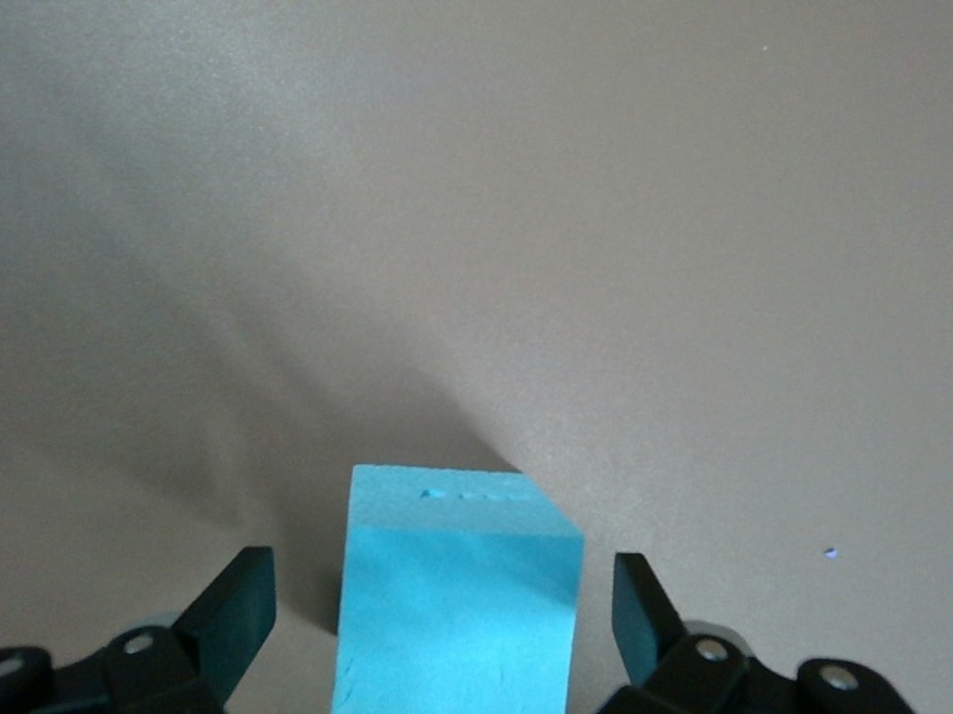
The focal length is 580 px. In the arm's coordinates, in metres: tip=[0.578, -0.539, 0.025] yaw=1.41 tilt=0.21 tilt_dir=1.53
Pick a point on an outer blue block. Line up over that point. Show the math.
Outer blue block: pixel (465, 561)
Going straight down, the gripper lands at: (444, 581)
Offset right in the image ≈ 0.000 m
Offset up in the image ≈ 0.020 m
Image right, in the arm's axes = (cos(yaw), sin(yaw)) = (cos(1.41), sin(1.41)) = (0.160, 0.987)
Image up, in the arm's axes = (-sin(yaw), cos(yaw)) = (-0.987, 0.160)
Move = offset right × image right + offset up × image up = 0.000 × (0.160, 0.987) + 0.020 × (-0.987, 0.160) = (-0.020, 0.003) m
Target = tip + move = (0.578, -0.539) + (-0.020, 0.003) = (0.558, -0.536) m
Length of the move = √((-0.020)² + 0.003²) = 0.02022 m
Lined up already (within 0.02 m)? 0.02022 ≥ 0.02, so no
